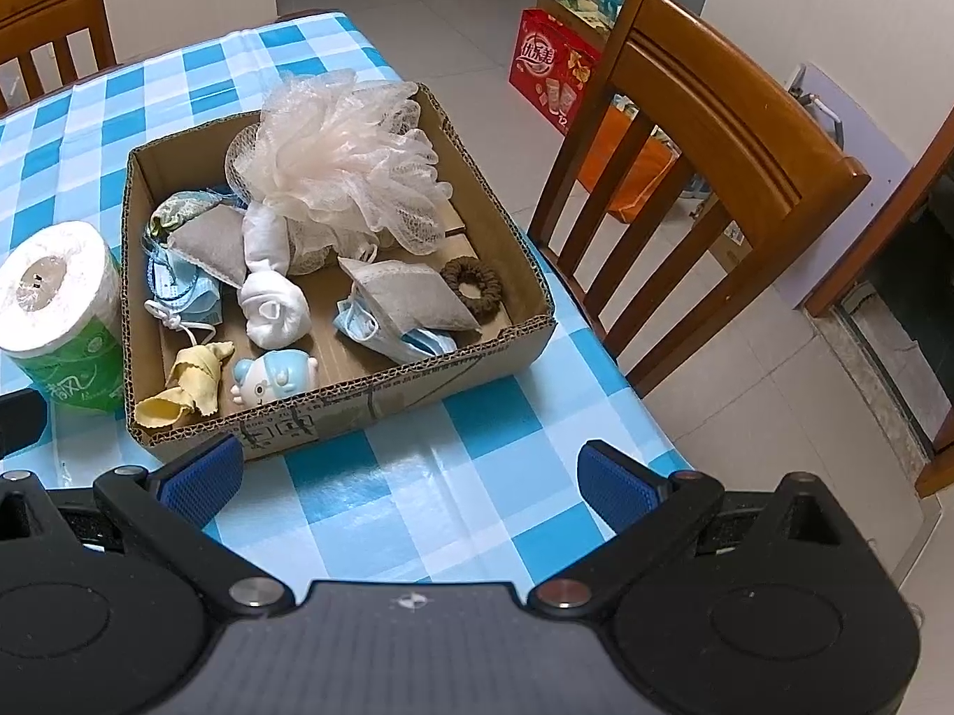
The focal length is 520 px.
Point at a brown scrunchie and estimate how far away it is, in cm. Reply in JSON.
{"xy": [473, 282], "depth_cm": 37.8}
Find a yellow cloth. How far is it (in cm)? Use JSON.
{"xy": [186, 384], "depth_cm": 29.5}
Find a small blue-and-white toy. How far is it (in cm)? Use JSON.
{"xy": [277, 377], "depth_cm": 28.6}
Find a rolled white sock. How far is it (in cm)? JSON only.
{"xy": [273, 307], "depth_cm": 31.6}
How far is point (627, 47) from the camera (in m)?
0.570
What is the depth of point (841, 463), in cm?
106.6
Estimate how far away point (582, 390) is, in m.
0.354
